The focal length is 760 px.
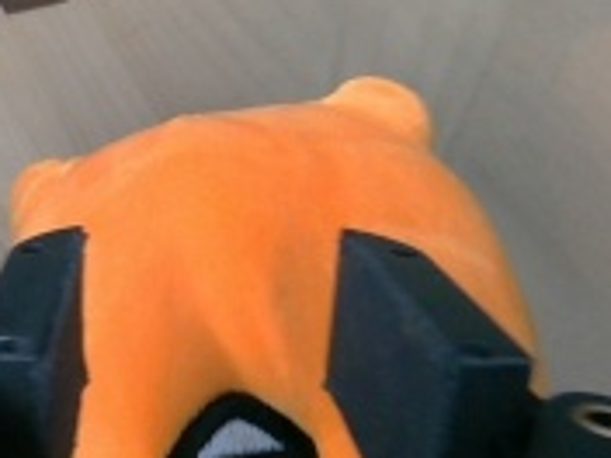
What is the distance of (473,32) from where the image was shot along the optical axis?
0.201 m

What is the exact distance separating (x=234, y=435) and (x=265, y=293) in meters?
0.026

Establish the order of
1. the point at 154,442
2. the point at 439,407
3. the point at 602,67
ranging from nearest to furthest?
the point at 439,407
the point at 154,442
the point at 602,67

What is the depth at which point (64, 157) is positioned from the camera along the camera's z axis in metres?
0.275

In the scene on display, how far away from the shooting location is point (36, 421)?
0.220 feet

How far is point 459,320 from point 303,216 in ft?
0.202

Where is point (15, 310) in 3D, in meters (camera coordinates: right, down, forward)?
(-0.030, 0.009, 0.075)

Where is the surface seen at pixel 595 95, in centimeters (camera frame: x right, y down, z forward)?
(6.0, -2.9, 17.8)

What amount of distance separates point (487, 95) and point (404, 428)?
0.472ft

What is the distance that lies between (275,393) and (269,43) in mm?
214

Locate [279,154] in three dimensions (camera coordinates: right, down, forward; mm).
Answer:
(-6, -15, 152)

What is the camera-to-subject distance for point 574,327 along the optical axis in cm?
25.8

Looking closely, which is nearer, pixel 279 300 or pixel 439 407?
pixel 439 407

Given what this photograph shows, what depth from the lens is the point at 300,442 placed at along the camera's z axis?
0.353ft

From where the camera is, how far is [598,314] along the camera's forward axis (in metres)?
0.260

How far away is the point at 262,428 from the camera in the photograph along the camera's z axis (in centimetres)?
10.7

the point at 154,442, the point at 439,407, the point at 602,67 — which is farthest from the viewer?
the point at 602,67

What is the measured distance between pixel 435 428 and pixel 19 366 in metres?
0.040

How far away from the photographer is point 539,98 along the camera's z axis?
0.642 ft

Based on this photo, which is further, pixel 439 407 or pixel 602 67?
pixel 602 67

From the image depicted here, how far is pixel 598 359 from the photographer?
0.254 meters
